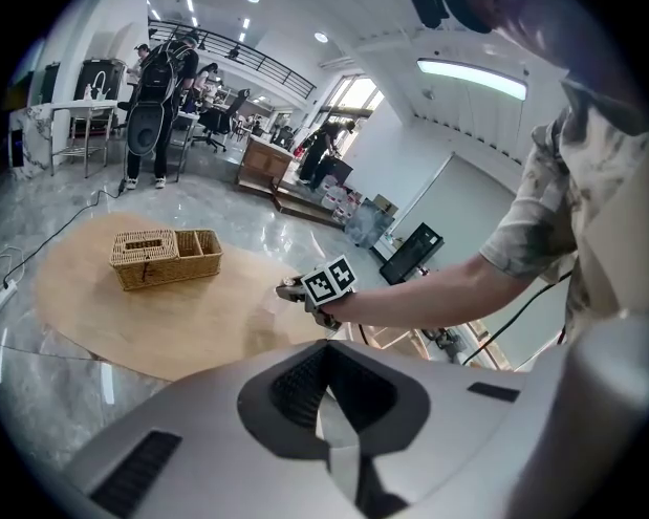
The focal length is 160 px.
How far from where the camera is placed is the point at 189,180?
1.623m

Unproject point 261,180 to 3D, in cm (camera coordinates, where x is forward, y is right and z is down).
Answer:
(233.1, -102.5, -128.3)

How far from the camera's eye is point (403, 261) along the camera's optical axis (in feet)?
7.914

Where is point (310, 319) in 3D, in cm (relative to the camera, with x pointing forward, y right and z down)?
(57.6, -5.2, 22.7)

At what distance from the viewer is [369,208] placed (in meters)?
2.918

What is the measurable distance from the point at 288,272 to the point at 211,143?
3.032 metres

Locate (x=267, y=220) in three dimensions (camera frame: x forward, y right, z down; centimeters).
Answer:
(196.4, -73.6, -50.5)

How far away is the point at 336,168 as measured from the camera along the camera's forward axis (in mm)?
3154

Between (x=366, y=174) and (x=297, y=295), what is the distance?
4044 mm

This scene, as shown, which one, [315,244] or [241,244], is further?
[315,244]

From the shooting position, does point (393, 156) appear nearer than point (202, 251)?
No

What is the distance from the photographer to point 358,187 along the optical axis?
375.4 centimetres

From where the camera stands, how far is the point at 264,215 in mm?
2020

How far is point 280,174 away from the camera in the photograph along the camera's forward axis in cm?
220.2

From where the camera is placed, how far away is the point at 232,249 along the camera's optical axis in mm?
608

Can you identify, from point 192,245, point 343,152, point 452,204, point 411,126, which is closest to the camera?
point 192,245

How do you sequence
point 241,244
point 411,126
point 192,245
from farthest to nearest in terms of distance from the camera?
point 411,126 > point 241,244 > point 192,245

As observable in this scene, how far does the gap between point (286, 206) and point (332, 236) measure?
0.945 m

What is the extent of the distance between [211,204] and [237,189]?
2.575 feet

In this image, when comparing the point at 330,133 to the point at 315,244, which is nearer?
the point at 315,244

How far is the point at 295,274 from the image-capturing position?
722 millimetres

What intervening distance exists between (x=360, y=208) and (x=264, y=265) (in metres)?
2.800

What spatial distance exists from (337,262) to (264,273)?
0.416 metres
